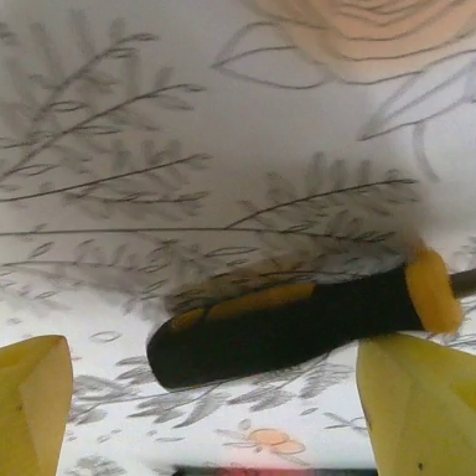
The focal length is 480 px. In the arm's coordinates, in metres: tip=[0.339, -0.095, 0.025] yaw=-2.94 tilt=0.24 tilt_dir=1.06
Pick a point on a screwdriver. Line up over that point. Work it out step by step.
Screwdriver: at (301, 314)
Spot straight below the gripper: (219, 329)
Offset right in the picture ≈ 0.016 m
Offset up in the picture ≈ 0.006 m
Picture right, in the arm's axes = (cos(yaw), sin(yaw)) = (cos(-2.94), sin(-2.94)) = (-0.980, -0.200)
Picture up, in the arm's axes = (-sin(yaw), cos(yaw)) = (0.200, -0.980)
Move = offset right × picture right + offset up × picture up = 0.016 × (-0.980, -0.200) + 0.006 × (0.200, -0.980) = (-0.014, -0.009) m
New position = tip + move = (0.339, -0.095) + (-0.014, -0.009) = (0.325, -0.104) m
Length of the move = √((-0.014)² + (-0.009)²) = 0.017 m
Lined up already (within 0.02 m)? 0.017 < 0.02, so yes
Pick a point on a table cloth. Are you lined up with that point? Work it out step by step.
Table cloth: at (176, 29)
Spot straight below the gripper: (219, 329)
Offset right in the picture ≈ -0.007 m
Offset up in the picture ≈ 0.060 m
Picture right, in the arm's axes = (cos(yaw), sin(yaw)) = (cos(-2.94), sin(-2.94)) = (-0.980, -0.200)
Picture up, in the arm's axes = (-sin(yaw), cos(yaw)) = (0.200, -0.980)
Move = offset right × picture right + offset up × picture up = -0.007 × (-0.980, -0.200) + 0.060 × (0.200, -0.980) = (0.019, -0.057) m
New position = tip + move = (0.339, -0.095) + (0.019, -0.057) = (0.358, -0.152) m
Length of the move = √(0.019² + (-0.057)²) = 0.060 m
Lined up (within 0.02 m)? 0.060 ≥ 0.02, so no
